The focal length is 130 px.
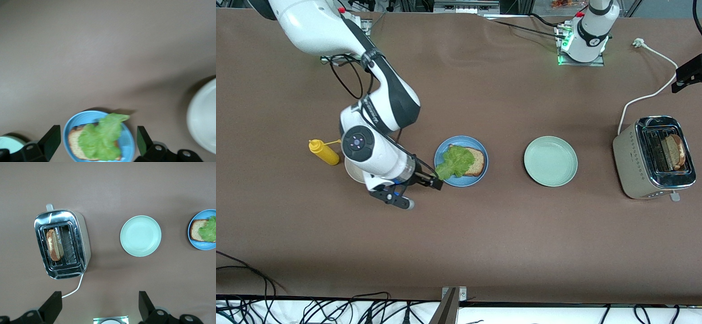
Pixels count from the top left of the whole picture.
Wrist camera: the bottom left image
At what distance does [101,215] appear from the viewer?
62.0 cm

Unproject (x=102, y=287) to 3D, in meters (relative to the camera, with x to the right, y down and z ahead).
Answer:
(-0.033, 0.227, 0.690)

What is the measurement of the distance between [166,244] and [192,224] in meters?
0.154

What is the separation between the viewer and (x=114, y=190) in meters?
0.600

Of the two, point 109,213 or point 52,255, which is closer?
point 52,255

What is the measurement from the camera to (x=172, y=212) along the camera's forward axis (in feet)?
2.057

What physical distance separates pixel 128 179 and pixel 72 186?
0.842ft

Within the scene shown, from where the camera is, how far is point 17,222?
61.3 cm

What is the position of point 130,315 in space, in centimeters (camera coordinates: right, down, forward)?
(12.2, 40.0, 72.9)

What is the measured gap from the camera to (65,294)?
69.2 cm

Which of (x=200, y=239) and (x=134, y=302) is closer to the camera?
(x=200, y=239)

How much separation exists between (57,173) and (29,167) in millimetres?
120

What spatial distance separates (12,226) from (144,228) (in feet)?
2.062

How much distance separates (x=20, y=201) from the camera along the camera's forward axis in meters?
0.596

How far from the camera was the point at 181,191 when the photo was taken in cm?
60.9

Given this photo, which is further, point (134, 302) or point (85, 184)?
point (134, 302)

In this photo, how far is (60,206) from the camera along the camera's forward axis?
0.607 m
